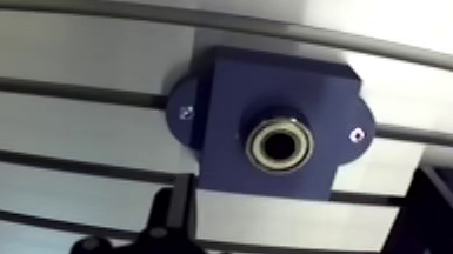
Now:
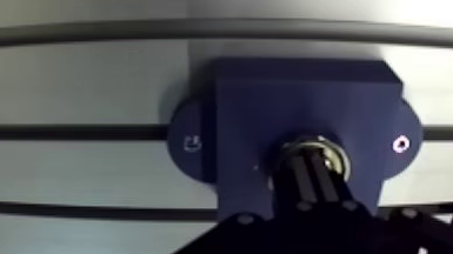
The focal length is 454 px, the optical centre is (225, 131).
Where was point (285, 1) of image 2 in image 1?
[278, 7]
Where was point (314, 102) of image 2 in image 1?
[292, 87]
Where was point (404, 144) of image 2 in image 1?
[359, 135]
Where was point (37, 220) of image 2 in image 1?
[37, 171]
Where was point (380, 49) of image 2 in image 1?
[349, 56]
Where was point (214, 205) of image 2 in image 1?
[196, 170]
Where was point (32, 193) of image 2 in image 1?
[38, 145]
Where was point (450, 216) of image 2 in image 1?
[398, 209]
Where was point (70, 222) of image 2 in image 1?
[67, 176]
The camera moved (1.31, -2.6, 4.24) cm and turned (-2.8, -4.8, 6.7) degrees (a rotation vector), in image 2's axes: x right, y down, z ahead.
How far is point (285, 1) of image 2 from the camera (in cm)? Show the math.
In image 1: (278, 7)
Lens distortion: too large to triangulate
Depth ≈ 17.8 cm
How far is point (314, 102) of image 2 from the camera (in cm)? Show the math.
In image 1: (292, 87)
Lens distortion: small
Without the rotation = (292, 87) rotated by (2.8, 4.8, -6.7) degrees = (325, 54)
Shift in y = 54 − 102 = -48 px
Pixels from centre = 54 − 131 = -77 px
Depth = (focal length × move down − pixels from centre × move ahead) ÷ shift = (454 × (-2.6) − (-77) × 4.24) ÷ (-48) = (-1180.4 − (-326.48)) ÷ (-48) = -853.92 ÷ (-48) = 17.8 cm
